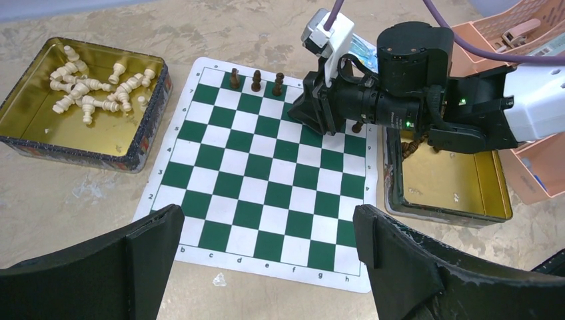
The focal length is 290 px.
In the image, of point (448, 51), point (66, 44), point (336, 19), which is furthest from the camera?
point (66, 44)

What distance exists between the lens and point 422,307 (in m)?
0.082

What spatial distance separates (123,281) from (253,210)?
0.314 m

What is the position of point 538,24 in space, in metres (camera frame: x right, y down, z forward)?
(0.551, -0.303, 0.622)

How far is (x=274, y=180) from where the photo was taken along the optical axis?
1.407ft

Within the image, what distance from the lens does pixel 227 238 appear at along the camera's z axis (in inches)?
15.13

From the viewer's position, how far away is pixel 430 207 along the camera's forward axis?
0.395m

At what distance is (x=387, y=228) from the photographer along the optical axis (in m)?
0.110

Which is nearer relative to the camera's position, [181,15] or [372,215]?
[372,215]

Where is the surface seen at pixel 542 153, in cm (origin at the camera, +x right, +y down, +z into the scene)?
(42.7, -1.6, 47.3)

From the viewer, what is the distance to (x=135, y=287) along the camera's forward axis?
0.328 ft

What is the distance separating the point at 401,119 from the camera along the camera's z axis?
33.0 centimetres

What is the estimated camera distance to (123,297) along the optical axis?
0.093 metres

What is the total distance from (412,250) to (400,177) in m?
0.338

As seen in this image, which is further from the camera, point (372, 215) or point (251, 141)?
point (251, 141)

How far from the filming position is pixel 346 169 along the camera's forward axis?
454mm

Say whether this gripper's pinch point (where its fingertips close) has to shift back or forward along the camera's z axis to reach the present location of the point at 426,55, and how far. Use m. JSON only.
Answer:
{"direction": "forward", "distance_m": 0.118}

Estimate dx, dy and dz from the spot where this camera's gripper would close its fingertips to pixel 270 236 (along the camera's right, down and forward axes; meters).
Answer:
(-0.015, 0.076, 0.246)

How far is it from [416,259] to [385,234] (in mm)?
26

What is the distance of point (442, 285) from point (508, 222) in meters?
0.511

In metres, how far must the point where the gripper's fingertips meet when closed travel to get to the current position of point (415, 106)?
0.240

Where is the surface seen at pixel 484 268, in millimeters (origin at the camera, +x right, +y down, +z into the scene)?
(48, 26, 69)

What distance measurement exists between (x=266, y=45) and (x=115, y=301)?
0.525 metres

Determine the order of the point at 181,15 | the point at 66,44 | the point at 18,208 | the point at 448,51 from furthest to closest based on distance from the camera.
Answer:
the point at 181,15
the point at 66,44
the point at 18,208
the point at 448,51

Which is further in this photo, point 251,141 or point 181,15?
point 181,15

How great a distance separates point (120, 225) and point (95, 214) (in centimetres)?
3.6

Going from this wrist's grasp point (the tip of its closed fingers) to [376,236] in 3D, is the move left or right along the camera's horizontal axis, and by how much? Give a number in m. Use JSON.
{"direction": "right", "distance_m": 0.046}
